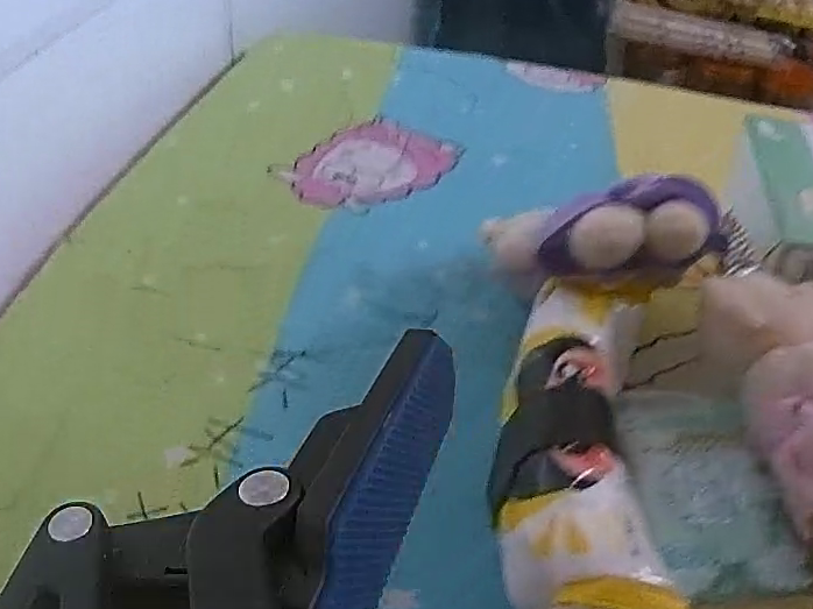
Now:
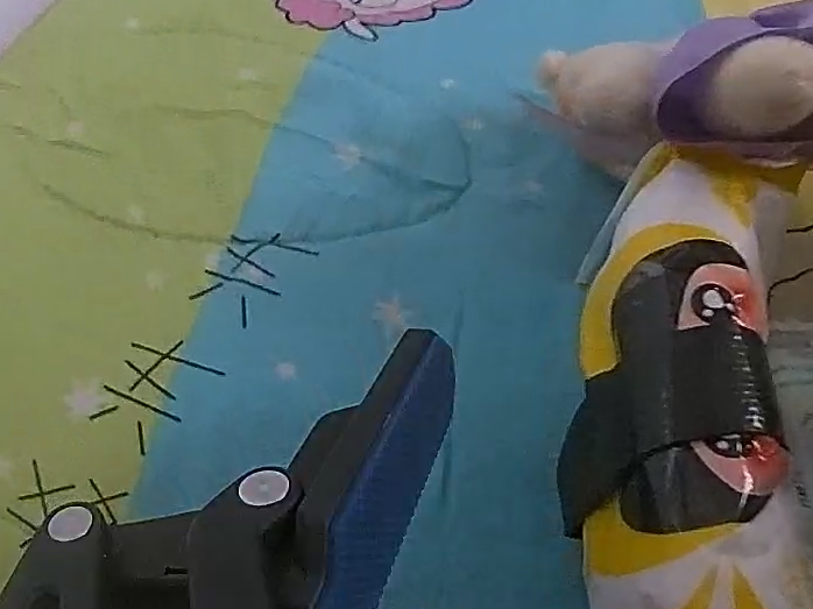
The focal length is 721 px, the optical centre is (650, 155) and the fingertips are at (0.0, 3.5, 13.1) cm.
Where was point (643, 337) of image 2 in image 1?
[530, 394]
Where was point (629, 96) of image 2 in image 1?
[524, 248]
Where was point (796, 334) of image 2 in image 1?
[649, 397]
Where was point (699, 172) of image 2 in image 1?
[573, 295]
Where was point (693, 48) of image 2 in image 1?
[565, 213]
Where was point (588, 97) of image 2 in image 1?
[502, 250]
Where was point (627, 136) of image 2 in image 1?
[530, 275]
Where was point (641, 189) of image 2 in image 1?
[538, 307]
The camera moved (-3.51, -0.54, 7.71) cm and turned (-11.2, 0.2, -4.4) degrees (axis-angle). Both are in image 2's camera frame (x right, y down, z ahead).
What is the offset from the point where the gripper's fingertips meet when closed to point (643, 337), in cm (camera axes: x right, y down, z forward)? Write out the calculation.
Match in image 1: (530, 394)
Lens distortion: too large to triangulate
Estimated depth ≈ 11.6 cm
Right of the camera = (x − centre x) × depth / focal length = (643 − 650) × 11.6 / 721 = -0.1 cm
Down from the camera = (y − centre y) × depth / focal length = (337 − 155) × 11.6 / 721 = 2.9 cm
Offset = (right, down, depth) − fingertips = (-0.1, 2.9, 11.6) − (0.0, 3.5, 13.1) = (-0.1, -0.6, -1.5) cm
Between the fingers? yes
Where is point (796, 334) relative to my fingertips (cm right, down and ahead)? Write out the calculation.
Match in image 1: (649, 397)
Lens distortion: small
With the camera's turn undone = (649, 397) rotated by (11.2, -0.2, 4.4) degrees = (634, 247)
Parallax in x = 634 − 796 = -162 px
Pixels from centre = 634 − 650 = -16 px
Depth = (focal length × move right − pixels from centre × move ahead) / parallax = (721 × (-3.51) − (-16) × 7.71) / (-162) = (-2530.71 − (-123.36)) / (-162) = -2407.35 / (-162) = 14.9 cm
Right of the camera = (x − centre x) × depth / focal length = (796 − 650) × 14.9 / 721 = 3.0 cm
Down from the camera = (y − centre y) × depth / focal length = (334 − 155) × 14.9 / 721 = 3.7 cm
Offset = (right, down, depth) − fingertips = (3.0, 3.7, 14.9) − (0.0, 3.5, 13.1) = (3.0, 0.2, 1.8) cm
Between the fingers? no
